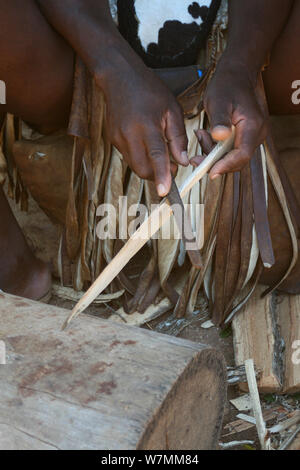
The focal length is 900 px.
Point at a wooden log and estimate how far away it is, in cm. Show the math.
Pixel: (259, 341)
Endpoints: (257, 287), (268, 392)
Span in pixels = sqrt((268 - 257)^2 + (392 - 287)^2) = 106 px
Real span: about 14.5 cm
Depth = focal length * real span / span in pixels = 900 * 14.5 / 106 = 123.1 cm
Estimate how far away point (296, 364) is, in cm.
120.4
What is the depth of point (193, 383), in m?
0.962
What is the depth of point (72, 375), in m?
0.938
